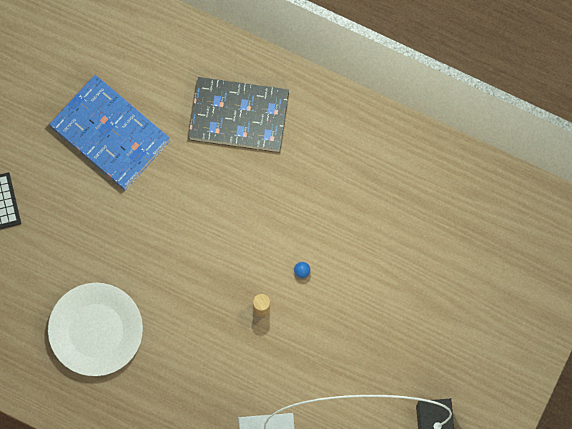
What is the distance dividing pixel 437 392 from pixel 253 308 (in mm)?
477

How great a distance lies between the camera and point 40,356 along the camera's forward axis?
17.405ft

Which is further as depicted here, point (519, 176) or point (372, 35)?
point (519, 176)

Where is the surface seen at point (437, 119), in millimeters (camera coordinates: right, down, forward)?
(366, -231, 5426)

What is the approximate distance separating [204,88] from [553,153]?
33.68 inches

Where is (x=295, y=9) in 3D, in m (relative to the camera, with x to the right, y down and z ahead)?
(0.022, -0.468, 5.129)

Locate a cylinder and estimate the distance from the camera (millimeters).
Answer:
(261, 304), 5250 millimeters

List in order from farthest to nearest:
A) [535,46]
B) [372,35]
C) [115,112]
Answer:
[535,46] > [115,112] > [372,35]

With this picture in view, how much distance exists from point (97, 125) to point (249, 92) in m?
0.37

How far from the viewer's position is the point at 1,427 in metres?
6.07

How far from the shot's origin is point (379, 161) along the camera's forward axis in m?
5.41

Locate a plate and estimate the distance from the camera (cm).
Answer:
(95, 329), 531.6 cm

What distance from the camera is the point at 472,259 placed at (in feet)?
17.59

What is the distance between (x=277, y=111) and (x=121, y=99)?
1.237 ft

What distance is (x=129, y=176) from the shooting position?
5369 mm

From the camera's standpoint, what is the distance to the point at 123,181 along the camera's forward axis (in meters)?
5.37

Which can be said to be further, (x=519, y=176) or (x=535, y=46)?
(x=535, y=46)

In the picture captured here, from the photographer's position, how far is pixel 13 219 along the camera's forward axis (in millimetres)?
5360

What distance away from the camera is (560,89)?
6.28m
